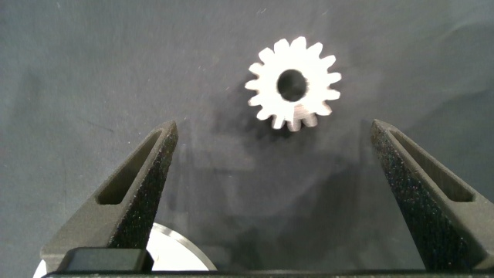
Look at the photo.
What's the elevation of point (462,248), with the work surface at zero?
around 7.5 cm
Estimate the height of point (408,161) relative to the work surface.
around 4.7 cm
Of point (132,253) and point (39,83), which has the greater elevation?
point (132,253)
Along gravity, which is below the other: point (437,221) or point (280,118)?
point (280,118)
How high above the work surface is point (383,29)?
around 0.0 cm
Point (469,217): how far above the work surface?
around 7.2 cm
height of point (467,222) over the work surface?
around 7.4 cm
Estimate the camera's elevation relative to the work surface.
around 14.5 cm
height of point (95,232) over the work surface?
around 8.5 cm
